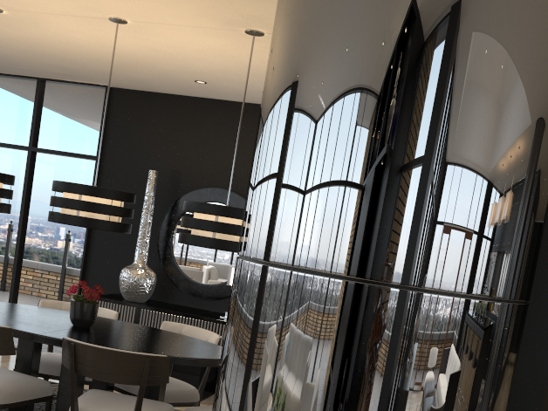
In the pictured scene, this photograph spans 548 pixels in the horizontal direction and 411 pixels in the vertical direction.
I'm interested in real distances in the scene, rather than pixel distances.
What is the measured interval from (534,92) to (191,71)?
5.13 meters

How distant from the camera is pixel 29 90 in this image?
7803 millimetres

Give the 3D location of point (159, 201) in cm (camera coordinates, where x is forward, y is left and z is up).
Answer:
(744, 110, 4)

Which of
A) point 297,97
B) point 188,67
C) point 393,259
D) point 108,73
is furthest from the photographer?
point 108,73

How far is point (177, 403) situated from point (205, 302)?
2232 millimetres

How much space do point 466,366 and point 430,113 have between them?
0.42 metres

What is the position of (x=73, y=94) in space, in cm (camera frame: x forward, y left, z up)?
(770, 197, 108)

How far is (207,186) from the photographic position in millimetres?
7354

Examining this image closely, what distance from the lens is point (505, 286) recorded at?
4.47 feet

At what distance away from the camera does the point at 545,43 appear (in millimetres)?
1361

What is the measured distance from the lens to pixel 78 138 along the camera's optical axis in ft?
25.1

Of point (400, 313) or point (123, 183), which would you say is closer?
point (400, 313)

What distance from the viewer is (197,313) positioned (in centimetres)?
683

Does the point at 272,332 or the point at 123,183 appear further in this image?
the point at 123,183

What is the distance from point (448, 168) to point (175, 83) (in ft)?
19.3

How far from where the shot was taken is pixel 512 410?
6.63 m

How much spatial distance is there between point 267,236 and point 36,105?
6874 mm

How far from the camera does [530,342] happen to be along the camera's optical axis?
21.8ft

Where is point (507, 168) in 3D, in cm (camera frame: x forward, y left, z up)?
(132, -38, 6)

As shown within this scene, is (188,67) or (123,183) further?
(123,183)

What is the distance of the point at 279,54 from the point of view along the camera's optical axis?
1.41 metres

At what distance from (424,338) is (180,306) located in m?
6.08

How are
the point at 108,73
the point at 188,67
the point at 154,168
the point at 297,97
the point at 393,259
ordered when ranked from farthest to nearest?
the point at 154,168
the point at 108,73
the point at 188,67
the point at 297,97
the point at 393,259
